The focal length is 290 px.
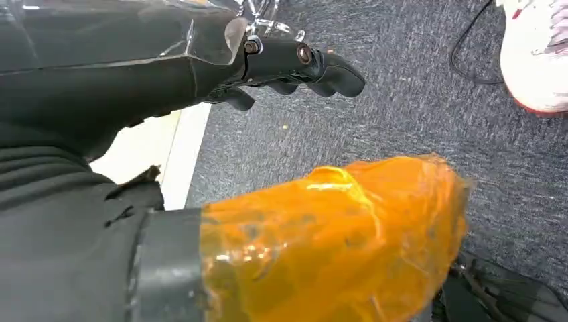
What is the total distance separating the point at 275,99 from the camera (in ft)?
3.095
